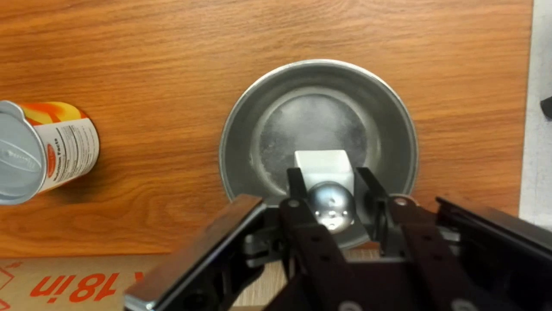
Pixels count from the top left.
How far apart are the shaker located at x=324, y=164 and the surface at x=241, y=69 in real space, point to point? Answer in metres.
roughly 0.106 metres
What's the depth of the surface at x=88, y=65 in this frame? Answer in metres.
The surface at x=88, y=65 sits about 0.247 metres away.
If I'm looking through this camera, how far away is the shaker located at x=324, y=164? Answer in metres.
The camera is 0.178 metres from the shaker located at x=324, y=164.
Find the distance between the surface at x=316, y=249 and the camera. Answer in metres.
0.093 metres, roughly.
